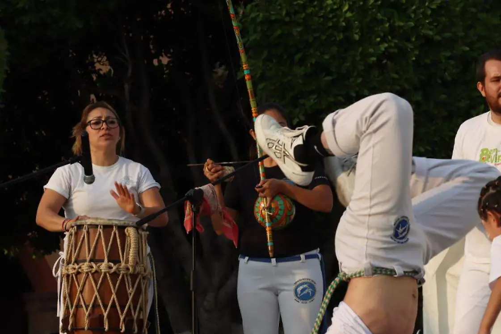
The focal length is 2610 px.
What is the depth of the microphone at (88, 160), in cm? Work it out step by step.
Edges: (81, 132), (90, 184)
True size across the view ≈ 28.4 cm
Apparent size = sqrt((90 - 81)^2 + (184 - 132)^2) = 53 px
Depth = focal length * true size / apparent size = 2610 * 28.4 / 53 = 1398.6 cm
